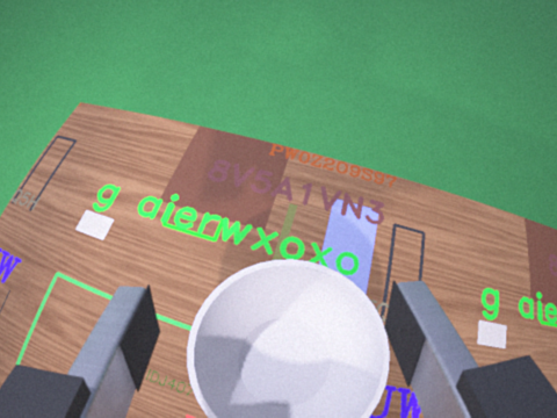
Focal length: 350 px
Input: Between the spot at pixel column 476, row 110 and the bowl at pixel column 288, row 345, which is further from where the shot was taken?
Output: the spot at pixel column 476, row 110
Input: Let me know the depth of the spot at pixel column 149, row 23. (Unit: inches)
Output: 56.6 inches
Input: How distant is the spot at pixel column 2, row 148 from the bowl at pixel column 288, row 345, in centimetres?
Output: 134.9 centimetres
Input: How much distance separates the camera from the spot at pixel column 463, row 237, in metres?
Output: 0.232 metres
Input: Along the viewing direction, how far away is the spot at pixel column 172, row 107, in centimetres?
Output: 113.9 centimetres
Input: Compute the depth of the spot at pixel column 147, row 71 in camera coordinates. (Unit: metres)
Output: 1.240 metres
